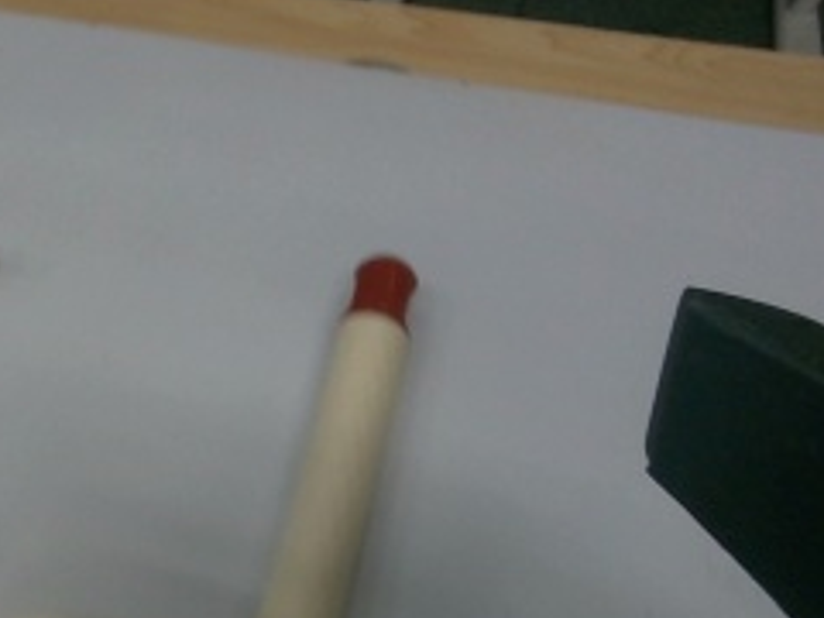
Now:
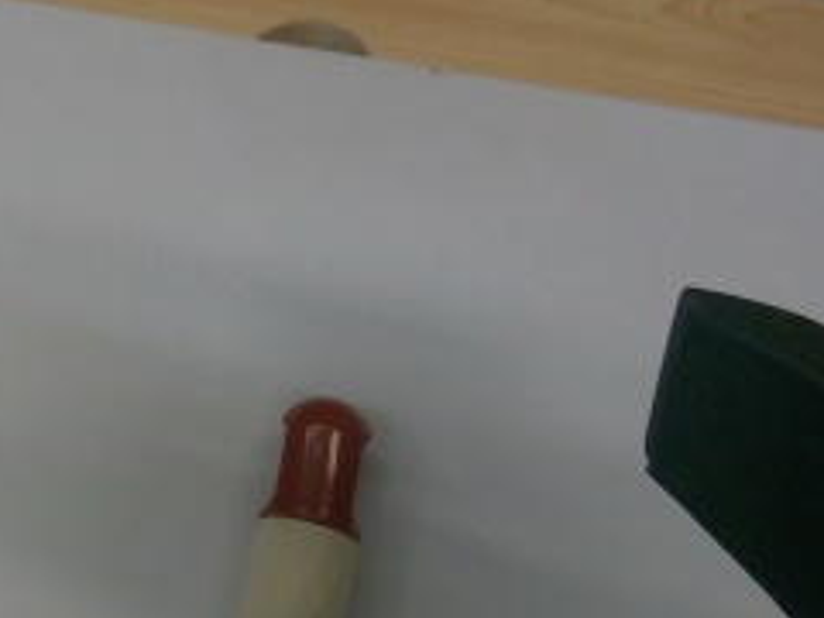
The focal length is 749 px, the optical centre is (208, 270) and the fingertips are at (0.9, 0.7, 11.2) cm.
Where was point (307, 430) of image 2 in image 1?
[372, 267]
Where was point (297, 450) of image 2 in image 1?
[365, 276]
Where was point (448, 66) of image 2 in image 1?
[473, 80]
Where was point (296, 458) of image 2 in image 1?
[366, 279]
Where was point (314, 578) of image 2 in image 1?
[371, 375]
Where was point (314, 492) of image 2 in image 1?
[379, 291]
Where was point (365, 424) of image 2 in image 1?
[416, 276]
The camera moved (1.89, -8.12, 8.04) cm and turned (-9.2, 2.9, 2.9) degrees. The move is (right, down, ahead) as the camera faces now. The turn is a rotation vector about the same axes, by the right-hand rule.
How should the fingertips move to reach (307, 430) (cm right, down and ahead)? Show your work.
In image 1: (372, 267)
Lens distortion: small
With the camera's turn undone = (372, 267) rotated by (9.2, -2.9, -2.9) degrees = (331, 139)
Parallax in y = 139 - 430 = -291 px
Pixels from centre = 139 - 270 = -131 px
Depth = (focal length * move down - pixels from centre * move ahead) / parallax = (749 * (-8.12) - (-131) * 8.04) / (-291) = (-6081.88 - (-1053.24)) / (-291) = -5028.64 / (-291) = 17.3 cm
Right of the camera = (x - centre x) * depth / focal length = (307 - 208) * 17.3 / 749 = 2.3 cm
Down from the camera = (y - centre y) * depth / focal length = (430 - 270) * 17.3 / 749 = 3.7 cm
From the fingertips = (right, down, depth) - fingertips = (2.3, 3.7, 17.3) - (0.9, 0.7, 11.2) = (1.4, 3.0, 6.1) cm
Between the fingers? no
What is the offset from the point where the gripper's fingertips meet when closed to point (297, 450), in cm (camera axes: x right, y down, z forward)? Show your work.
In image 1: (365, 276)
Lens distortion: small
With the camera's turn undone = (365, 276) rotated by (9.2, -2.9, -2.9) degrees = (324, 148)
Parallax in y = 148 - 450 = -302 px
Pixels from centre = 148 - 270 = -122 px
Depth = (focal length * move down - pixels from centre * move ahead) / parallax = (749 * (-8.12) - (-122) * 8.04) / (-302) = (-6081.88 - (-980.88)) / (-302) = -5101 / (-302) = 16.9 cm
Right of the camera = (x - centre x) * depth / focal length = (297 - 208) * 16.9 / 749 = 2.0 cm
Down from the camera = (y - centre y) * depth / focal length = (450 - 270) * 16.9 / 749 = 4.1 cm
From the fingertips = (right, down, depth) - fingertips = (2.0, 4.1, 16.9) - (0.9, 0.7, 11.2) = (1.1, 3.4, 5.7) cm
Between the fingers? no
